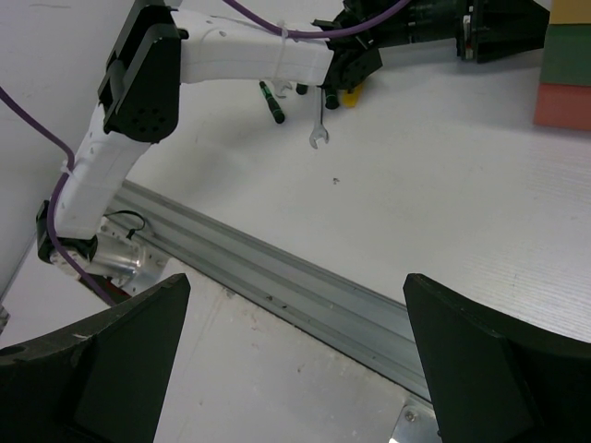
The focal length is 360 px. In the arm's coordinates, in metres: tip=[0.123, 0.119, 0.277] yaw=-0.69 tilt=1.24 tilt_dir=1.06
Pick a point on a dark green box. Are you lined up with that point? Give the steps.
Dark green box: pixel (567, 48)
Spot straight below the gripper: (421, 327)
Gap right in the image ≈ 0.159 m
Gap up in the image ≈ 0.196 m
Image right, in the arm's axes = (cos(yaw), sin(yaw)) = (cos(-0.69), sin(-0.69)) = (0.771, -0.637)
Image up, in the arm's axes = (-sin(yaw), cos(yaw)) = (0.637, 0.771)
Move = gap right × image right + gap up × image up = 0.159 × (0.771, -0.637) + 0.196 × (0.637, 0.771) = (0.247, 0.050) m
Goal = tip + move = (0.123, 0.119) + (0.247, 0.050) = (0.370, 0.169) m
Length of the move = √(0.247² + 0.050²) = 0.252 m
Lined up (within 0.02 m)? 0.252 ≥ 0.02, so no
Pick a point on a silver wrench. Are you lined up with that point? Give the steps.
Silver wrench: pixel (319, 133)
Spot straight below the gripper: (421, 327)
Gap right in the image ≈ -0.110 m
Gap up in the image ≈ 0.278 m
Image right, in the arm's axes = (cos(yaw), sin(yaw)) = (cos(-0.69), sin(-0.69)) = (0.771, -0.637)
Image up, in the arm's axes = (-sin(yaw), cos(yaw)) = (0.637, 0.771)
Move = gap right × image right + gap up × image up = -0.110 × (0.771, -0.637) + 0.278 × (0.637, 0.771) = (0.092, 0.284) m
Goal = tip + move = (0.123, 0.119) + (0.092, 0.284) = (0.215, 0.403) m
Length of the move = √(0.092² + 0.284²) = 0.299 m
Lined up (within 0.02 m)? 0.299 ≥ 0.02, so no
